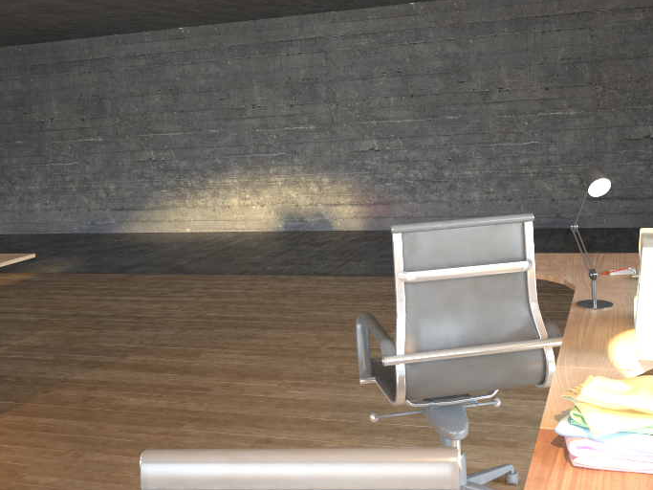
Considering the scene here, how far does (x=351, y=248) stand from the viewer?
8816 millimetres

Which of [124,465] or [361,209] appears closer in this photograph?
[124,465]

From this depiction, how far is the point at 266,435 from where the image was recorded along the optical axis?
3720 mm

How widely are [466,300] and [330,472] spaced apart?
1368 millimetres

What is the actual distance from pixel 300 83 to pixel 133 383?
6.09m

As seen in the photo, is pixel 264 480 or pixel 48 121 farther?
pixel 48 121

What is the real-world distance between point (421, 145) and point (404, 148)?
195 millimetres

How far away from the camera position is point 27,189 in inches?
455

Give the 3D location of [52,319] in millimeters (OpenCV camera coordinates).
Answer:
(-1958, 522, 6118)

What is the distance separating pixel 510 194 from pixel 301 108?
2.65m

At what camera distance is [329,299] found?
6207mm

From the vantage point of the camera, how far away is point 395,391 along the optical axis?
2699 mm

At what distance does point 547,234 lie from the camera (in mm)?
8887

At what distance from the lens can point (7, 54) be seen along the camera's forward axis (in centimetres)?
1133

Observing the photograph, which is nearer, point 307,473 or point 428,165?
point 307,473

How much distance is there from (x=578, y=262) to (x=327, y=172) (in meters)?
6.99

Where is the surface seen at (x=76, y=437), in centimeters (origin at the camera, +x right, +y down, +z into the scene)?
(-110, 84, 383)

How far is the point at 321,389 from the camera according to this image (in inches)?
168

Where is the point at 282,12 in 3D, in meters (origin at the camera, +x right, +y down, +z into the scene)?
(-0.51, -2.66, 9.48)

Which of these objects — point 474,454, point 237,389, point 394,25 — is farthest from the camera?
point 394,25

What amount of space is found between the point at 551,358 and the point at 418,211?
7.22 m

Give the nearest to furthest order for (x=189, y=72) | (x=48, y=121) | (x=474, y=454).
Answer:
(x=474, y=454)
(x=189, y=72)
(x=48, y=121)

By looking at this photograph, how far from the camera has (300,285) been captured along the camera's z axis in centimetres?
673
